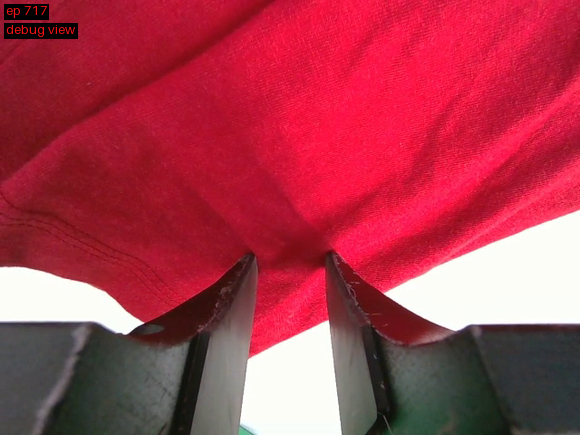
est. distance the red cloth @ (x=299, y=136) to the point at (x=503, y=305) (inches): 5
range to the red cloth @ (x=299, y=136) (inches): 5
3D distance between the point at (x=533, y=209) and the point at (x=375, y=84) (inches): 3
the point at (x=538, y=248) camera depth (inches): 6
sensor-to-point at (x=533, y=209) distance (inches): 5
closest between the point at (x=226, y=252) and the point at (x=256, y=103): point at (x=256, y=103)
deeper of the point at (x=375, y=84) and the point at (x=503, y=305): point at (x=503, y=305)
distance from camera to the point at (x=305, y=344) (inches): 8
